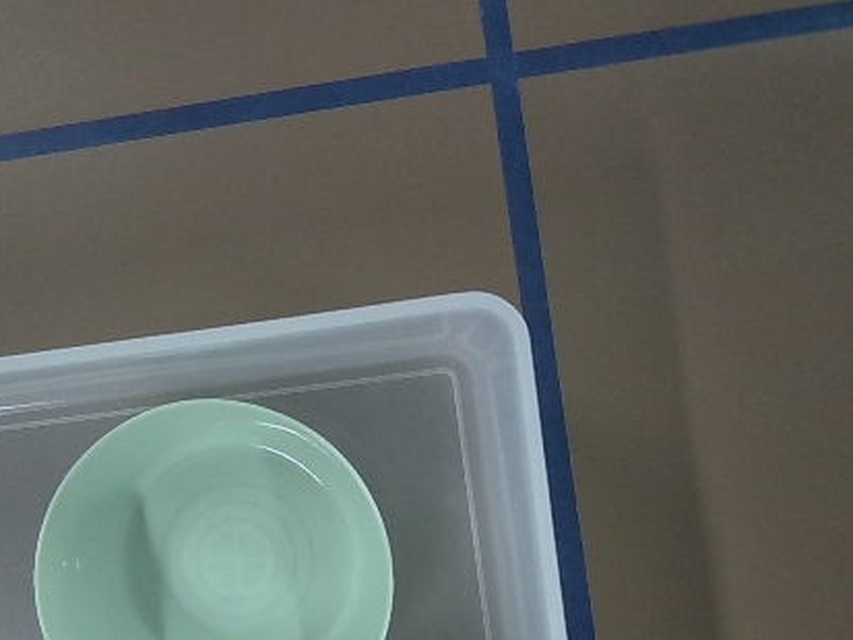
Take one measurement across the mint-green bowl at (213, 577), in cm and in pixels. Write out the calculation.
Real span: about 12.2 cm
Opposite edges: (34, 581), (393, 581)
Span in pixels = 393 - 34 = 359 px
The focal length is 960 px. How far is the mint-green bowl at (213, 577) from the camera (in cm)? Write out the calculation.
Depth = focal length * real span / span in pixels = 960 * 12.2 / 359 = 32.6 cm
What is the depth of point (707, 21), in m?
0.349
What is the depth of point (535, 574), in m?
0.272
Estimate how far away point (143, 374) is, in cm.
32.3
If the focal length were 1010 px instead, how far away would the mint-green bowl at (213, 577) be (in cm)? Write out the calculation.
Depth = focal length * real span / span in pixels = 1010 * 12.2 / 359 = 34.3 cm
